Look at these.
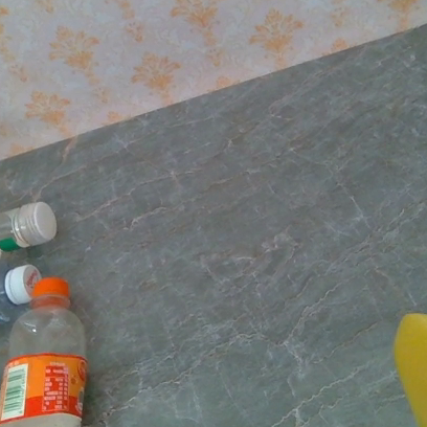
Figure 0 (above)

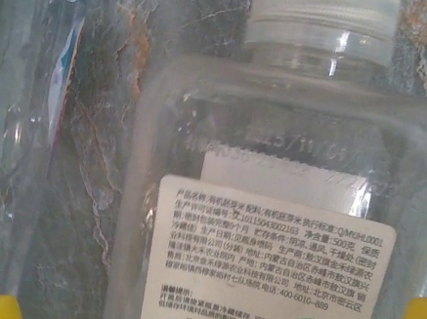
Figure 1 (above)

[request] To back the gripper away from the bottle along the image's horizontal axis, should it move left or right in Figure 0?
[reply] right
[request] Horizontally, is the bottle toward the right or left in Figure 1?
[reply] right
